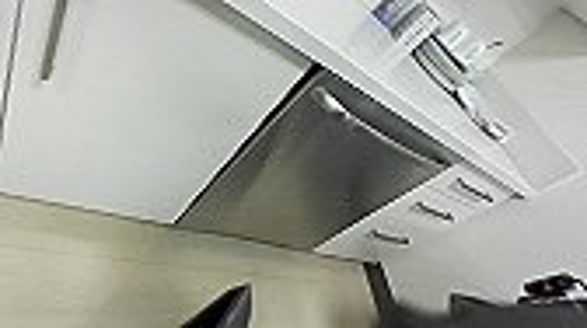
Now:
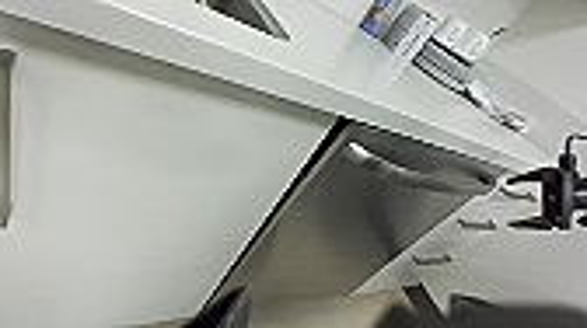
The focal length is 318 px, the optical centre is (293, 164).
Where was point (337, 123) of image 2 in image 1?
[312, 68]
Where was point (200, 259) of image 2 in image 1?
[185, 167]
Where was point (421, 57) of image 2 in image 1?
[420, 51]
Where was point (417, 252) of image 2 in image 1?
[378, 226]
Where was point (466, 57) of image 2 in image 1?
[461, 60]
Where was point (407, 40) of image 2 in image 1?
[410, 32]
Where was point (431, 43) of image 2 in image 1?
[431, 40]
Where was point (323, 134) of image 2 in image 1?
[299, 75]
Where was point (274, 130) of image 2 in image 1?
[259, 61]
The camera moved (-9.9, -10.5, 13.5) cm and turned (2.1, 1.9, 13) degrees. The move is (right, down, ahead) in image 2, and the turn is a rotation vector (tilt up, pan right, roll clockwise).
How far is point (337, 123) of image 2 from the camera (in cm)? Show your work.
Match in image 1: (312, 68)
Lens distortion: small
With the camera's turn undone = (312, 68) rotated by (-2.1, -1.9, -13) degrees = (281, 80)
Disparity in x = 281 − 337 = -56 px
Pixels from centre = 281 − 293 = -12 px
Depth = (focal length × move right − pixels from centre × move ahead) / disparity = (318 × (-9.9) − (-12) × 13.5) / (-56) = (-3148.2 − (-162)) / (-56) = -2986.2 / (-56) = 53.3 cm
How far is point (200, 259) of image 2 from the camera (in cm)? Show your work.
Match in image 1: (185, 167)
Lens distortion: small
With the camera's turn undone = (185, 167) rotated by (-2.1, -1.9, -13) degrees = (178, 204)
Disparity in y = 204 − 259 = -55 px
Pixels from centre = 204 − 164 = 40 px
Depth = (focal length × move down − pixels from centre × move ahead) / disparity = (318 × (-10.5) − 40 × 13.5) / (-55) = (-3339 − 540) / (-55) = -3879 / (-55) = 70.5 cm
